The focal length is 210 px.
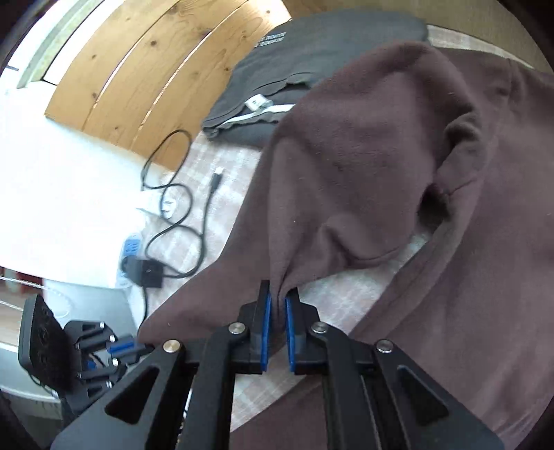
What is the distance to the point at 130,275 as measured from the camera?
24.3cm

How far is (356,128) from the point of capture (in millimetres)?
106

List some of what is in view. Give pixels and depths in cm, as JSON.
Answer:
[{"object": "brown garment", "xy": [381, 138], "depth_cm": 10.1}]

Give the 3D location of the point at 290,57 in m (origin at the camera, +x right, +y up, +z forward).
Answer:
(0.016, 0.180, 0.167)

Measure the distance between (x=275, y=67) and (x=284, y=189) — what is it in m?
0.157

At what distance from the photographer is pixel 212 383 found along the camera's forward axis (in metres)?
0.048

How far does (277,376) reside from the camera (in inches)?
5.11

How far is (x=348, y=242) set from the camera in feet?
0.356

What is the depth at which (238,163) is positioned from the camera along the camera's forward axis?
8.12 inches

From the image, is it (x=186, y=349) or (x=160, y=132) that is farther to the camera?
(x=160, y=132)

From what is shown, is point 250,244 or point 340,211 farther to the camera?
point 250,244

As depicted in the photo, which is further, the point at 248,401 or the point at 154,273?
the point at 154,273

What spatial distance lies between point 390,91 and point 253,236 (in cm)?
13.3

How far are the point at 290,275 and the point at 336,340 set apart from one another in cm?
4.8

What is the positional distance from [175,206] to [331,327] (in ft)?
0.835

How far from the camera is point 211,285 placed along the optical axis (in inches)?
5.58

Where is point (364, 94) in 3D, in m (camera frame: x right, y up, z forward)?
(0.057, 0.088, 0.108)

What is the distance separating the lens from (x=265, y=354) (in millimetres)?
68
